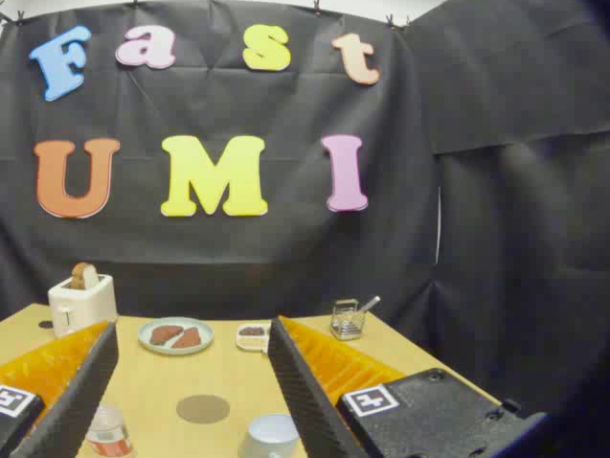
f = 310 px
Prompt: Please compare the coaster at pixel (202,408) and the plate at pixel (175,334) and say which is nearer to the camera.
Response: The coaster.

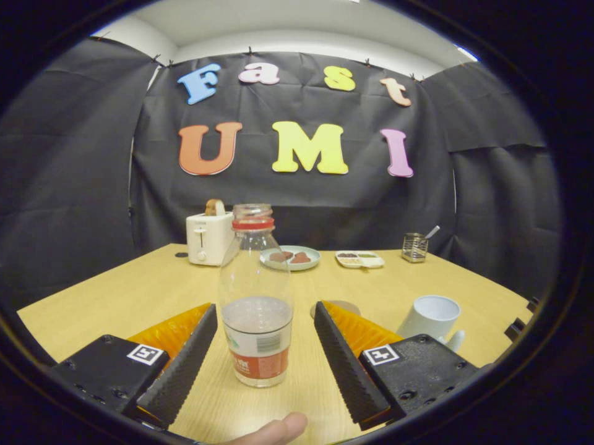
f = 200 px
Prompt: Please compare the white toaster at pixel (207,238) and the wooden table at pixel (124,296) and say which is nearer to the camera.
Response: The wooden table.

